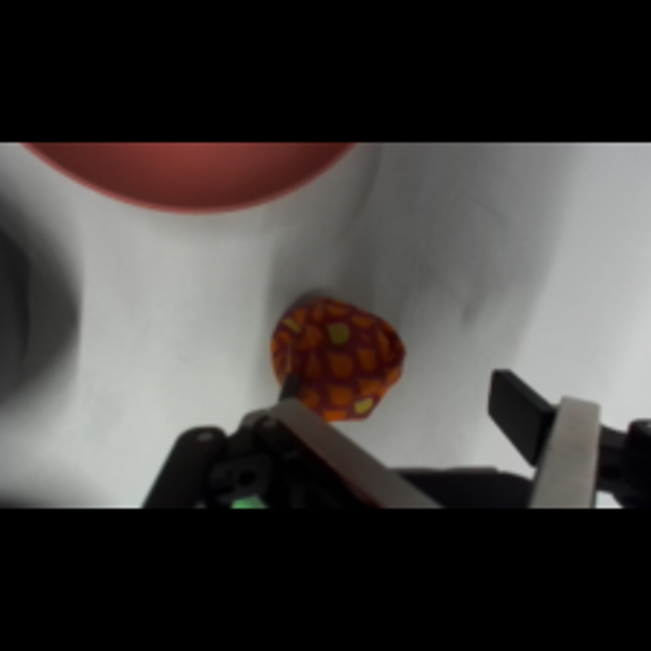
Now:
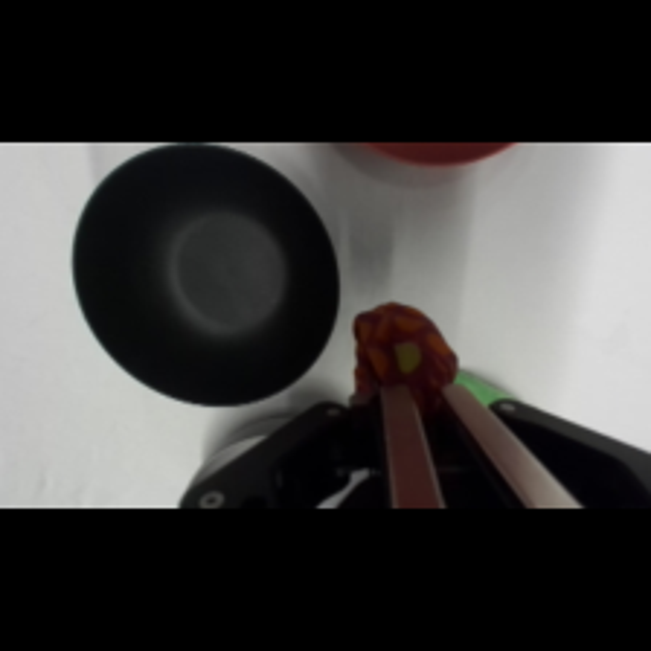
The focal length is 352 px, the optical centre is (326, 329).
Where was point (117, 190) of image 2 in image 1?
out of view
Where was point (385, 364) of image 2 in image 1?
moved
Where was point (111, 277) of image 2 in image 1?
out of view
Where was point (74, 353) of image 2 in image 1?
out of view
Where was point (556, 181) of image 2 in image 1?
[392, 260]
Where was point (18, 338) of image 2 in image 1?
out of view
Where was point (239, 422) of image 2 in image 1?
out of view
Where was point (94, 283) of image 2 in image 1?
out of view
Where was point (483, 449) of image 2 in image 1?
on the gripper
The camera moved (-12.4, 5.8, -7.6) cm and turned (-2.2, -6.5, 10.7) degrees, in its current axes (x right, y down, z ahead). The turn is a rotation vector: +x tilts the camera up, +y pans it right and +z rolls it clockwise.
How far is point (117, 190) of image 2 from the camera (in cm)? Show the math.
Match in image 1: out of view, so can't triangulate
Estimated depth: about 22.3 cm
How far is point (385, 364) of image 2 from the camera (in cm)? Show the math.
Match in image 1: it moved, so can't triangulate
Estimated depth: about 12.4 cm
